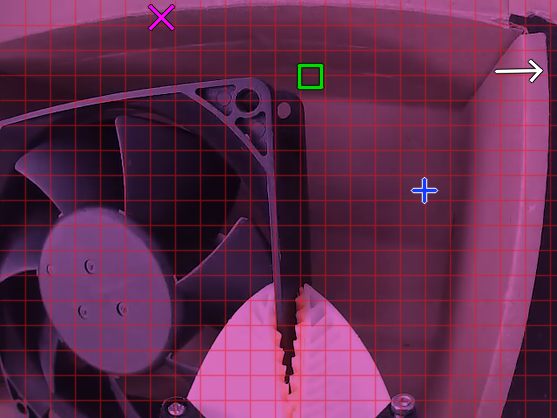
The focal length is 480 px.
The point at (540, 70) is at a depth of 3.0 inches.
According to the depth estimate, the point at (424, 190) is 6.6 inches from the camera.
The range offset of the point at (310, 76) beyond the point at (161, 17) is 2.0 inches.
